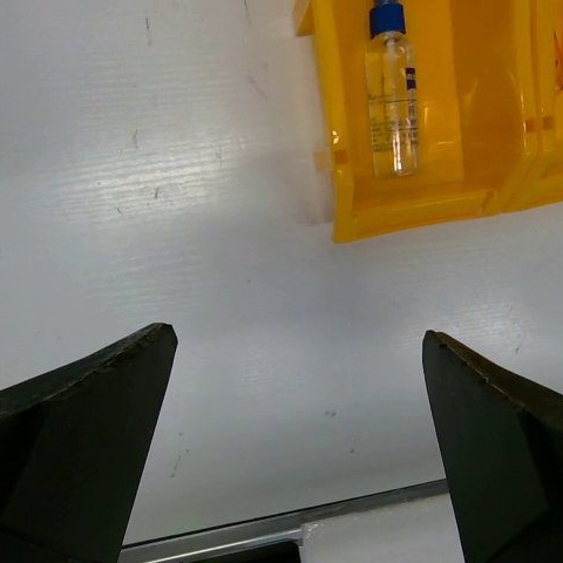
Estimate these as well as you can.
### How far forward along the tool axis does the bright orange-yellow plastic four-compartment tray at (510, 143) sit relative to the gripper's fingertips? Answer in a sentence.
For the fingertips to be even with the bright orange-yellow plastic four-compartment tray, the arm must advance 16.1 cm.

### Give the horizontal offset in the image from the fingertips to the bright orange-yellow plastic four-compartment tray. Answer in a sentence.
Compared with the fingertips, the bright orange-yellow plastic four-compartment tray sits off to the side by 12.3 cm right.

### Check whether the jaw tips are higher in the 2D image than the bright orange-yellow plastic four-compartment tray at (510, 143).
No.

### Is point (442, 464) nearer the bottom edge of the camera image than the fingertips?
Yes.

